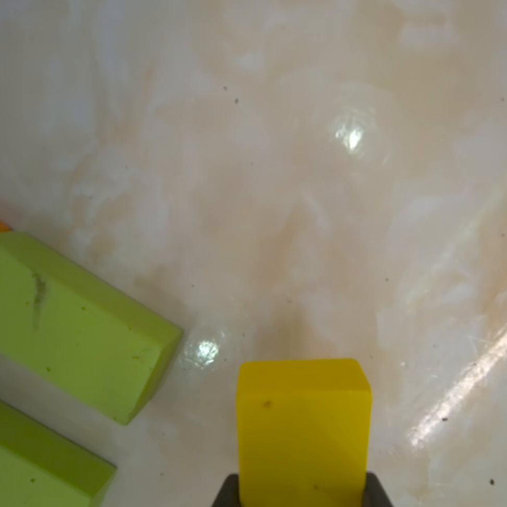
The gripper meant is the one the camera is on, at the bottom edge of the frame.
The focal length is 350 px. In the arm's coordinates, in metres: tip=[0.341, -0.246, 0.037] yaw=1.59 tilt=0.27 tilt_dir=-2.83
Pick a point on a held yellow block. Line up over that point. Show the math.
Held yellow block: at (303, 469)
Spot straight below the gripper: (304, 495)
Gap right in the image ≈ 0.000 m
Gap up in the image ≈ 0.018 m
Image right, in the arm's axes = (cos(yaw), sin(yaw)) = (cos(1.59), sin(1.59)) = (-0.019, 1.000)
Image up, in the arm's axes = (-sin(yaw), cos(yaw)) = (-1.000, -0.019)
Move = gap right * image right + gap up * image up = 0.000 * (-0.019, 1.000) + 0.018 * (-1.000, -0.019) = (-0.018, 0.000) m
Target = tip + move = (0.341, -0.246) + (-0.018, 0.000) = (0.323, -0.246) m
Distance to move = sqrt((-0.018)^2 + 0.000^2) = 0.018 m
Already lined up (within 0.02 m)? 0.018 < 0.02, so yes
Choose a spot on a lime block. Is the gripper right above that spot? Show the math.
Lime block: at (63, 322)
Spot straight below the gripper: (304, 495)
Gap right in the image ≈ -0.071 m
Gap up in the image ≈ 0.041 m
Image right, in the arm's axes = (cos(yaw), sin(yaw)) = (cos(1.59), sin(1.59)) = (-0.019, 1.000)
Image up, in the arm's axes = (-sin(yaw), cos(yaw)) = (-1.000, -0.019)
Move = gap right * image right + gap up * image up = -0.071 * (-0.019, 1.000) + 0.041 * (-1.000, -0.019) = (-0.040, -0.072) m
Target = tip + move = (0.341, -0.246) + (-0.040, -0.072) = (0.301, -0.318) m
Distance to move = sqrt((-0.040)^2 + (-0.072)^2) = 0.082 m
Lined up (within 0.02 m)? 0.082 >= 0.02, so no
